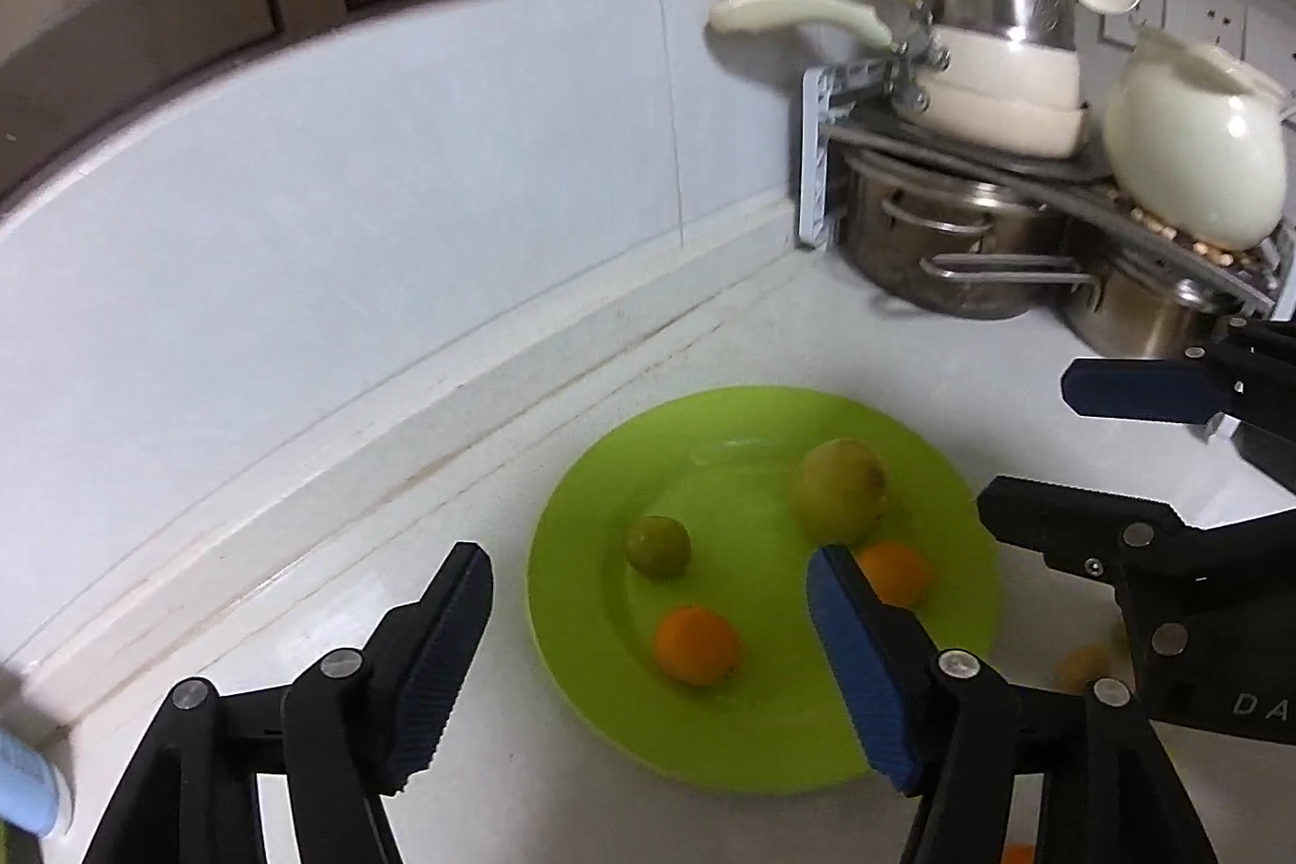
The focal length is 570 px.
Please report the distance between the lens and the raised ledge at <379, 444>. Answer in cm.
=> approximately 29.4 cm
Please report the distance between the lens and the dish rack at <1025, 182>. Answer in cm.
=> approximately 29.5 cm
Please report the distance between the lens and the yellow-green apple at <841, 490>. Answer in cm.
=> approximately 23.3 cm
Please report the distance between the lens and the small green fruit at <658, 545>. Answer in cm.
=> approximately 24.5 cm
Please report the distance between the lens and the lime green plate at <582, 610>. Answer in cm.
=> approximately 23.5 cm
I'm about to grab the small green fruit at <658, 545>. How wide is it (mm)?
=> approximately 30 mm
